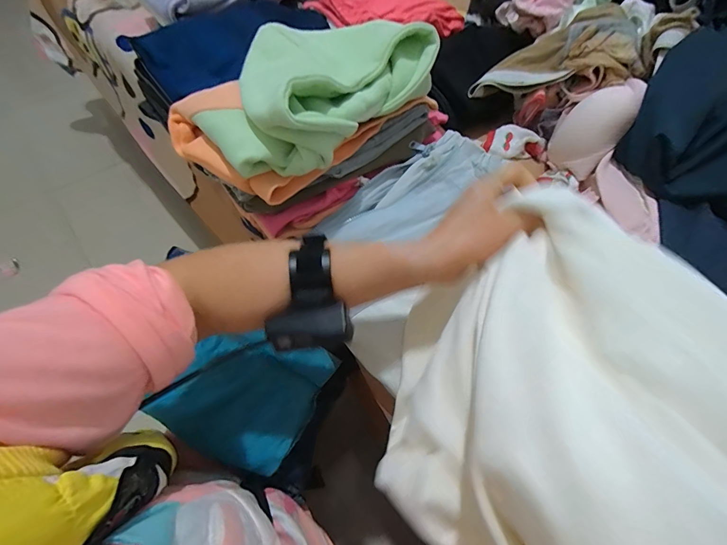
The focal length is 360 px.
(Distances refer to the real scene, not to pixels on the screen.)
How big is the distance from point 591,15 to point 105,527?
79.6 cm

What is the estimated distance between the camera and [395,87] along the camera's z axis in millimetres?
460

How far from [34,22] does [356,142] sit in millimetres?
1169

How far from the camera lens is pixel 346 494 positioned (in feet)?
3.70

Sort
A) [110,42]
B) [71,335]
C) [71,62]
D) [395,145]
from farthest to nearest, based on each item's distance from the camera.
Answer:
1. [71,62]
2. [110,42]
3. [395,145]
4. [71,335]

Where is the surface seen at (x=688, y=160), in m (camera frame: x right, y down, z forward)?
(0.387, -0.133, 0.434)

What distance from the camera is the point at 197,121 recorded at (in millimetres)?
419

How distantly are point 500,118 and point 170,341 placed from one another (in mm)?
618

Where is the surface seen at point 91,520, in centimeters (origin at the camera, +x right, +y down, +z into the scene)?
(-12.7, 11.6, 17.0)

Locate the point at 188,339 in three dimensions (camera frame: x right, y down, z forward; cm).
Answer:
(-13.5, 5.1, 28.2)

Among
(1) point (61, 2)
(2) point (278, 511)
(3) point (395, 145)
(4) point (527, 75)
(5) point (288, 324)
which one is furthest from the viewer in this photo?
(1) point (61, 2)

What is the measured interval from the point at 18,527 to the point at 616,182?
605 millimetres

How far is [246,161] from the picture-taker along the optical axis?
0.38m

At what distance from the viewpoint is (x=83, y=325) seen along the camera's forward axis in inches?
9.32

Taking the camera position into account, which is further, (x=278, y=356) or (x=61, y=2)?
(x=61, y=2)

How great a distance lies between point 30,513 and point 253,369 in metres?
0.31

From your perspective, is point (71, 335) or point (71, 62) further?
point (71, 62)

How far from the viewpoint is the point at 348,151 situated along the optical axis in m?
0.47

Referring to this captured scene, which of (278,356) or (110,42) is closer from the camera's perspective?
(278,356)

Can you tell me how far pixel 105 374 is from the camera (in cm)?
23.0

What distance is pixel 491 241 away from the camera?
30.7cm

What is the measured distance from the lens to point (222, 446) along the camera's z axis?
16.95 inches

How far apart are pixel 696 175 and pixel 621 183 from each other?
72 mm
